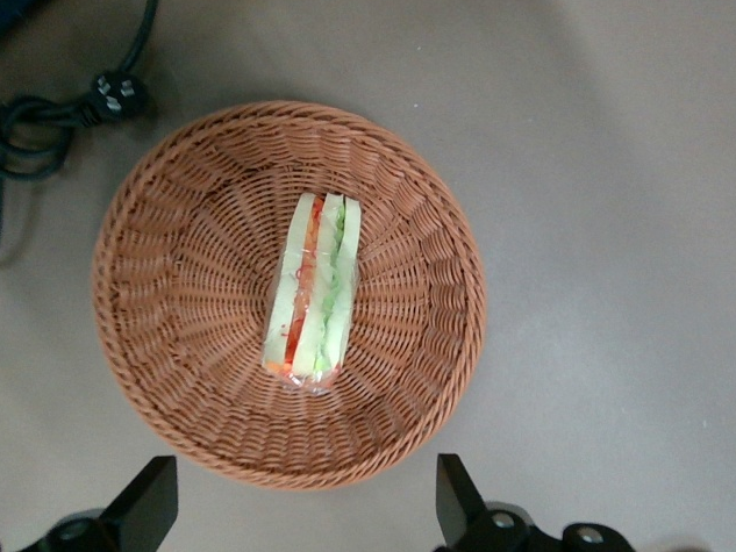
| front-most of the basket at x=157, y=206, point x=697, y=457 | The basket at x=157, y=206. |
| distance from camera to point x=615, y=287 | 14.9 inches. |
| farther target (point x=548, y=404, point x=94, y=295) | Point x=548, y=404. |
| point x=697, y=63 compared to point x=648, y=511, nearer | Point x=697, y=63. |
